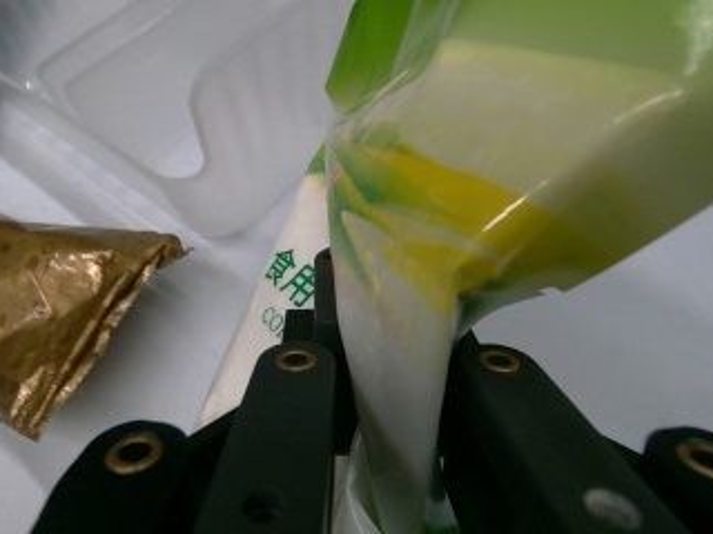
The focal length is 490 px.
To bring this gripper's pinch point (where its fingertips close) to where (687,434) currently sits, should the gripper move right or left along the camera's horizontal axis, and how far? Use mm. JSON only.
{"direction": "right", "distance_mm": 39}

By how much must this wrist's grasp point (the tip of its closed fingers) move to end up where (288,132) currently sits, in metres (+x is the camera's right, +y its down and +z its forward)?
(-0.032, -0.066, 0.100)

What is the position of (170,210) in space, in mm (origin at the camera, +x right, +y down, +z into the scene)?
(-88, -27, 222)

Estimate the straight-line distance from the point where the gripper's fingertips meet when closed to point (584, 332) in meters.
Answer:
0.12

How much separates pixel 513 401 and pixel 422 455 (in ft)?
0.06

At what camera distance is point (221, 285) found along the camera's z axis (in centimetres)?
21.7

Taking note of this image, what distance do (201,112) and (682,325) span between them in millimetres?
195

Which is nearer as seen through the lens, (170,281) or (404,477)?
(404,477)

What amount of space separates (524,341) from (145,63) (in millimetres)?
218

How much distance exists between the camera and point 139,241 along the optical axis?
19.1 cm

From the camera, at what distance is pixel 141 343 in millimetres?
204

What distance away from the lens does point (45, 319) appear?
17.7cm

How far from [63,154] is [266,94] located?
16.5 centimetres

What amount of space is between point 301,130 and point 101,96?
0.320ft

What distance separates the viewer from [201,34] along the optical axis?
0.831 feet

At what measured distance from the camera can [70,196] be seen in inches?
10.09

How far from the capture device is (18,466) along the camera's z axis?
0.18m

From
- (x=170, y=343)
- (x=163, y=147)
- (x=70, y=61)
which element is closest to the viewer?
(x=170, y=343)

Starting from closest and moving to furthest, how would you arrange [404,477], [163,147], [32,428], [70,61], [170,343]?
[404,477] < [32,428] < [170,343] < [70,61] < [163,147]

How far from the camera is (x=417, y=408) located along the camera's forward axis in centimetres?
7.3

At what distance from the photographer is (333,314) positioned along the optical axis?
0.09 m

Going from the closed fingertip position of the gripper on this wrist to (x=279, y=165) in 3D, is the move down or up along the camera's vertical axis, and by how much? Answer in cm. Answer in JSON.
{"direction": "up", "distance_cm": 5.3}

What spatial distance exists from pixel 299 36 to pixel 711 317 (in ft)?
0.63

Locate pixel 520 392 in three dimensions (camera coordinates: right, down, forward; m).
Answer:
(0.022, 0.017, 0.068)

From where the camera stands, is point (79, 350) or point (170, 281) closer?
point (79, 350)

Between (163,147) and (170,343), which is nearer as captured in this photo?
(170,343)

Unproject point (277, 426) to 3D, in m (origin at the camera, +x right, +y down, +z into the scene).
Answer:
(-0.010, 0.019, 0.059)
